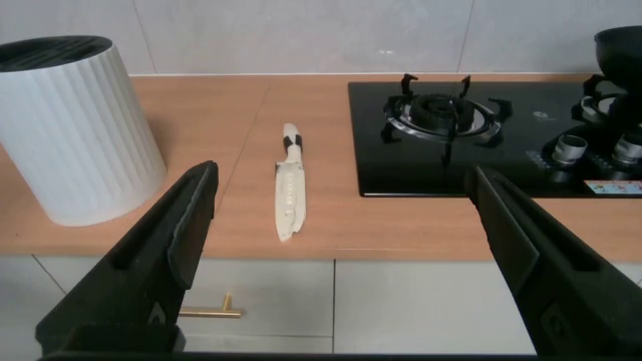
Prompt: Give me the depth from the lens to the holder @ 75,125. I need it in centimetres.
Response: 35.6 centimetres or so.

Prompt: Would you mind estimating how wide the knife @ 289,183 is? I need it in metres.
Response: Maybe 0.041 metres.

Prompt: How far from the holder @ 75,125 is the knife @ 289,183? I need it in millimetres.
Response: Estimated: 249 millimetres.

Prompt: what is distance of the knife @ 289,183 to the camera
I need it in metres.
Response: 0.432 metres, roughly.

